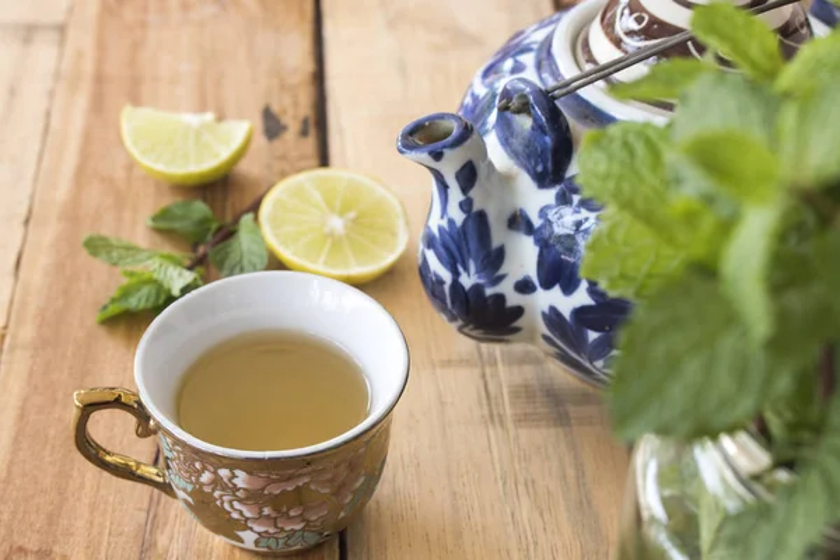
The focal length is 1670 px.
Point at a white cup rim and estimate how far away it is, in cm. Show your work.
Location: (263, 455)
Edge pixels: (135, 368), (406, 377)
Size in pixels = sqrt((406 - 135)**2 + (377 - 368)**2) = 271 px
True size ~ 7.8 cm
Depth = focal length * true size / size in pixels = 1670 * 7.8 / 271 = 48.1 cm
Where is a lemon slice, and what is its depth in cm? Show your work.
Location: (333, 224)
Edge pixels: (259, 209), (408, 240)
Size in pixels = sqrt((408 - 259)**2 + (240 - 209)**2) = 152 px
True size ~ 5.7 cm
Depth = focal length * true size / size in pixels = 1670 * 5.7 / 152 = 62.6 cm
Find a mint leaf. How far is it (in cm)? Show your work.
Location: (688, 366)
Edge pixels: (609, 399), (748, 339)
Size in pixels = sqrt((748 - 609)**2 + (399 - 339)**2) = 151 px
True size ~ 3.1 cm
Depth = focal length * true size / size in pixels = 1670 * 3.1 / 151 = 34.3 cm
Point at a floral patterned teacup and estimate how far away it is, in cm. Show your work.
Location: (251, 476)
Edge pixels: (114, 473), (405, 350)
Size in pixels = sqrt((405 - 114)**2 + (473 - 350)**2) = 316 px
True size ~ 9.5 cm
Depth = focal length * true size / size in pixels = 1670 * 9.5 / 316 = 50.2 cm
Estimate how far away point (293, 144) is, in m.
0.677
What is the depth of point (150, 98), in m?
0.698
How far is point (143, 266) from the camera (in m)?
0.616
